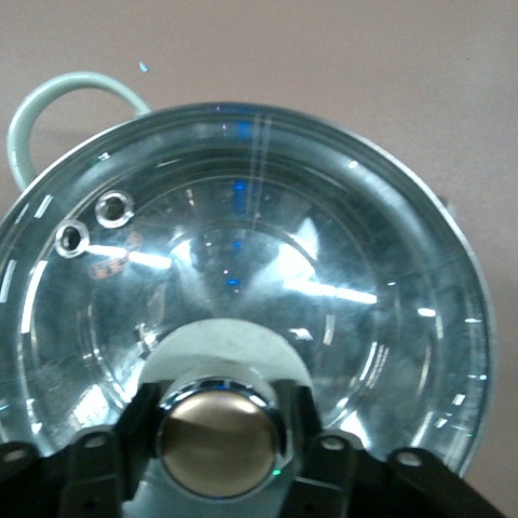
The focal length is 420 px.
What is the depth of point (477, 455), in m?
0.342
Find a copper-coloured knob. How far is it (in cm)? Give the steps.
Location: (217, 445)
Opposite edges: (171, 411), (266, 477)
Size in the image = √((266 − 171)² + (477 − 411)²) = 116 px
Real size ≈ 3.8 cm
Depth = focal length × real size ÷ size in the image = 420 × 3.8 ÷ 116 = 13.8 cm
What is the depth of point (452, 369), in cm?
19.1
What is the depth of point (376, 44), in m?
0.301
